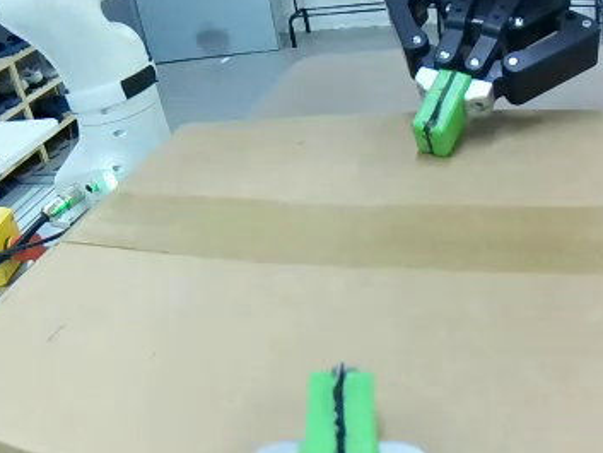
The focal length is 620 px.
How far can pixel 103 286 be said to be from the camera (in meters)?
0.243

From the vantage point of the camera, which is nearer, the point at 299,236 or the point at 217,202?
the point at 299,236

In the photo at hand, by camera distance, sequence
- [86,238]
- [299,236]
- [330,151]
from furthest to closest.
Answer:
[330,151] → [86,238] → [299,236]

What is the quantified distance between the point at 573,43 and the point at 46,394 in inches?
10.87

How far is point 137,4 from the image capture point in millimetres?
3837

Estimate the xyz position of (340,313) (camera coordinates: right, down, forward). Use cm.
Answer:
(1.3, 3.0, 20.6)

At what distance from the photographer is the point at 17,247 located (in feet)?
2.307

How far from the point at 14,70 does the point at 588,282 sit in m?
3.094

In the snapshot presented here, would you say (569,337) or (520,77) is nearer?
(569,337)

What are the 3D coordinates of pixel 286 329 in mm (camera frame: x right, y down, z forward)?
(-5, 35, 204)

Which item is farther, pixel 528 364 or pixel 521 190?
pixel 521 190

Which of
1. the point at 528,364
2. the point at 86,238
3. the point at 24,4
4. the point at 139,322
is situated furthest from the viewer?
the point at 24,4

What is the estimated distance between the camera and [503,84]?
28.0 centimetres

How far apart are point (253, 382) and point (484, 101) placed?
178mm

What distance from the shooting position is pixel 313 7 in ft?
13.098

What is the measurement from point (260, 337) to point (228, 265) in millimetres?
48

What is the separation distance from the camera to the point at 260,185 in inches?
11.66

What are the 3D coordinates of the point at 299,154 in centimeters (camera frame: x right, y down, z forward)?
(-0.1, -3.8, 31.9)

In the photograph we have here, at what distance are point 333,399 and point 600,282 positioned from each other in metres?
0.118

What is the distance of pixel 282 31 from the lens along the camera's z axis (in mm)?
3933

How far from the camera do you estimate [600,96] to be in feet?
1.850

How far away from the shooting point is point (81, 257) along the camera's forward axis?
0.266 meters

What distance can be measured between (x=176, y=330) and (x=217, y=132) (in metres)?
0.180
